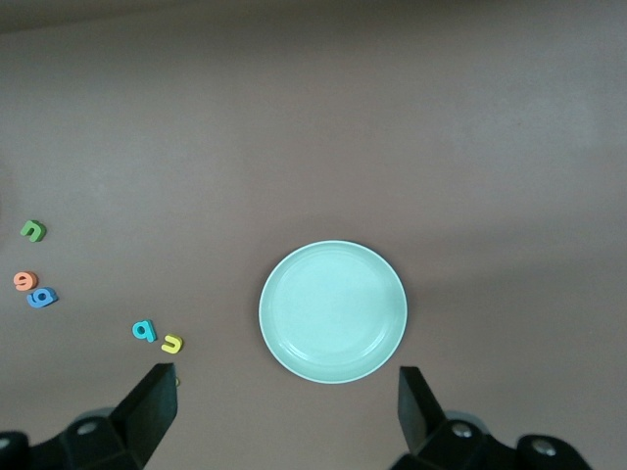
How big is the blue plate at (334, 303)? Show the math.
Physical span ~ 19.8 cm
Opposite edges: (260, 312), (407, 312)
Apparent span = 407 - 260 = 147 px
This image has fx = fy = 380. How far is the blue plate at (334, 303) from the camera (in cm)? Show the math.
Distance from the camera = focal length * physical span / apparent span = 380 * 19.8 / 147 = 51.2 cm
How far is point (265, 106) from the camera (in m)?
0.501
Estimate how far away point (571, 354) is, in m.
0.542
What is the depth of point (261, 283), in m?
0.527
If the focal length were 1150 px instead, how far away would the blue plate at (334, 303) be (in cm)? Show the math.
Distance from the camera = focal length * physical span / apparent span = 1150 * 19.8 / 147 = 154.9 cm
